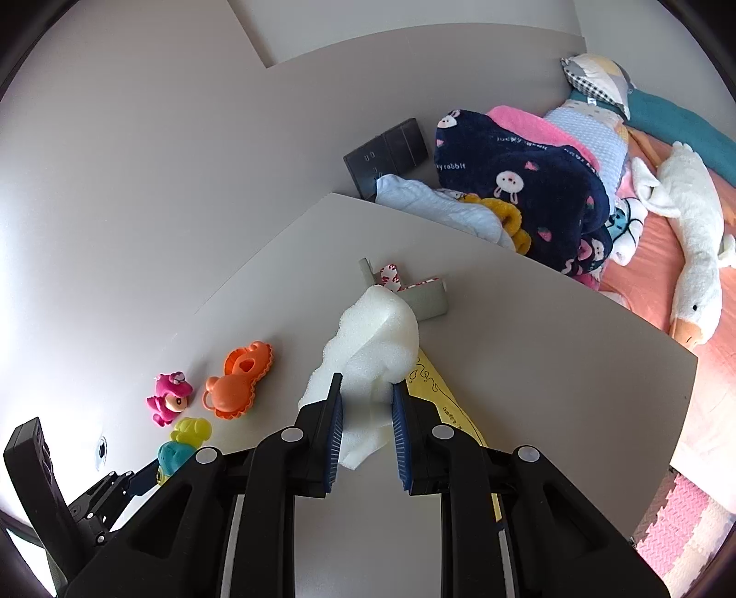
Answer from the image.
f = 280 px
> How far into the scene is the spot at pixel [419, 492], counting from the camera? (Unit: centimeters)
6.6 centimeters
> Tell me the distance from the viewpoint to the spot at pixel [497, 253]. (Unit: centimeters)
22.9 centimeters
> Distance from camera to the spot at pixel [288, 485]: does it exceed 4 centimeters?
yes
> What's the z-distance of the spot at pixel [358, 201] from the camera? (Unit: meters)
0.359 meters
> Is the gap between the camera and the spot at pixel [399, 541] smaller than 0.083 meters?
no
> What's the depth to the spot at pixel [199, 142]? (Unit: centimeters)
24.8 centimeters
